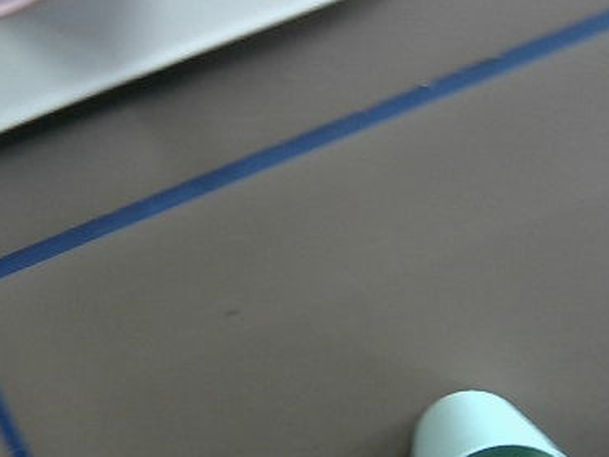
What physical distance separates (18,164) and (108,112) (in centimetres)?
5.3

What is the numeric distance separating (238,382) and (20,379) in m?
0.115

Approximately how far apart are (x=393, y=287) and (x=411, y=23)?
13.0 centimetres

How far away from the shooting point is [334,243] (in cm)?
38.6

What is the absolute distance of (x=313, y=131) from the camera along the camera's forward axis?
37.8cm

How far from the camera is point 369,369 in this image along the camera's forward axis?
1.303 feet

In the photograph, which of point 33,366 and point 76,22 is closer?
point 76,22

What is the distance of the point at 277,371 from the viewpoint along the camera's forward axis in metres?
0.398

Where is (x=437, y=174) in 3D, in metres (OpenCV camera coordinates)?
(0.066, -0.027, 0.380)

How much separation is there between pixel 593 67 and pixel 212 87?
0.185 meters

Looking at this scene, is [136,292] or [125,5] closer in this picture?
[125,5]

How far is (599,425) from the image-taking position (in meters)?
0.400

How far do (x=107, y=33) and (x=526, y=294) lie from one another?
24.4 centimetres

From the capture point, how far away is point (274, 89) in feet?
1.229

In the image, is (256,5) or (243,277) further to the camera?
(243,277)

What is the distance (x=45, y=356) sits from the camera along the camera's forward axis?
1.307 ft

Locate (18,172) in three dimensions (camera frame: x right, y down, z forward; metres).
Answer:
(-0.143, -0.028, 0.383)

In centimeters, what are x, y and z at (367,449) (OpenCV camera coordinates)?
(3.4, 11.9, 40.4)

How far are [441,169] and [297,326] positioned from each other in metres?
0.109

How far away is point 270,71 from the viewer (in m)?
0.373

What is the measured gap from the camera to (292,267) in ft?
1.276
